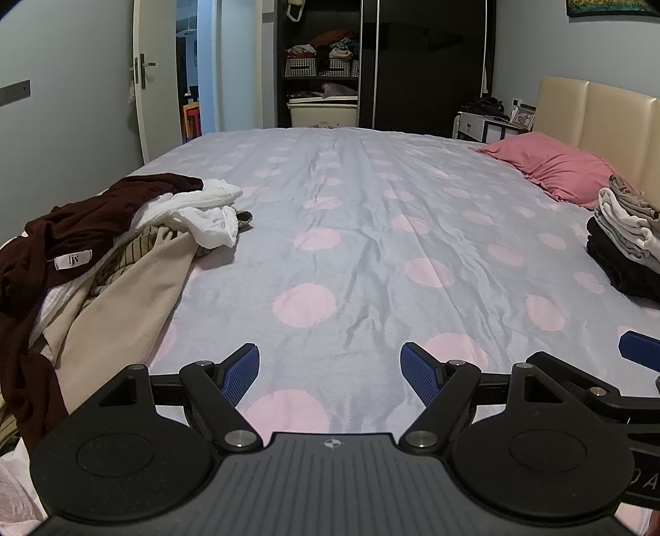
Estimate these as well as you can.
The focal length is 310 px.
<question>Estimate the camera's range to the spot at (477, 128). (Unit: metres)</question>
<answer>1.626 meters</answer>
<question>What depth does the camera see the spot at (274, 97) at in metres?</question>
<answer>2.111 meters</answer>
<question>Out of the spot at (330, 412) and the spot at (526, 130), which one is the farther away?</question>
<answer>the spot at (526, 130)</answer>
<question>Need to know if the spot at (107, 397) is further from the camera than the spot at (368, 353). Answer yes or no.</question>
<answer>no</answer>
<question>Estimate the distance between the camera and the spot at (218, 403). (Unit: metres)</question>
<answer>0.075 meters</answer>
